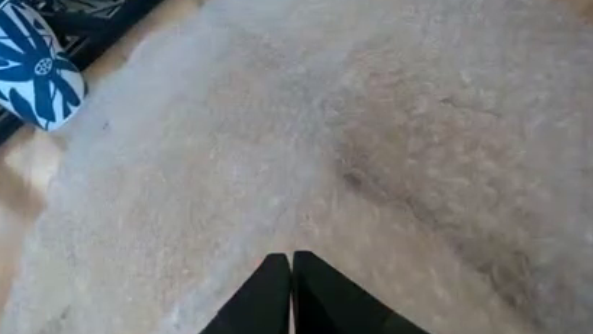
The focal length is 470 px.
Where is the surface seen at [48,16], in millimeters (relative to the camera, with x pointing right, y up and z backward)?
(-276, 167, -506)

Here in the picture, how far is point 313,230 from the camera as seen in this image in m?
0.178

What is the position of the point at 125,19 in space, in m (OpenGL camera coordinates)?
(-0.202, 0.173, -0.547)

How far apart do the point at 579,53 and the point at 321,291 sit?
139mm

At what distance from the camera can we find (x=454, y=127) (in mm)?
176

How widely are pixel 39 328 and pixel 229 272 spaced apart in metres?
0.124

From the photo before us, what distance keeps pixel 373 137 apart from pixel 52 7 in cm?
47.6

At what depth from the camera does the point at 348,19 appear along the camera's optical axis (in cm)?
27.2

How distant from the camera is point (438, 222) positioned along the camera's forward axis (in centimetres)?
15.2

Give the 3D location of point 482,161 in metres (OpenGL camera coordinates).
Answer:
(0.060, 0.001, -0.159)

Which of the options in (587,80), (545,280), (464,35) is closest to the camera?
(545,280)

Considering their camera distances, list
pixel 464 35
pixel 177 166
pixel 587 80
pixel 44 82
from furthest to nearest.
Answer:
pixel 44 82 > pixel 177 166 > pixel 464 35 > pixel 587 80

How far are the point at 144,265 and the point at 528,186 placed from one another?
0.165 m

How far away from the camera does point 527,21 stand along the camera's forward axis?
19.4 centimetres

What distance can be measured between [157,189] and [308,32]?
0.422ft

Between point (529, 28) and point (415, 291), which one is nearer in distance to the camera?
point (415, 291)

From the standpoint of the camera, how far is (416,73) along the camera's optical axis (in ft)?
0.682

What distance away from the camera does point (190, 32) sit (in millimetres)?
403

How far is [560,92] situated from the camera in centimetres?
16.2

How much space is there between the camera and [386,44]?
0.235 m

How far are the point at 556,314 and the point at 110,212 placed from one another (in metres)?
0.232

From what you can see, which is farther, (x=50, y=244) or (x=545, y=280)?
(x=50, y=244)

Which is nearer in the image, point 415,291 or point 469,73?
point 415,291
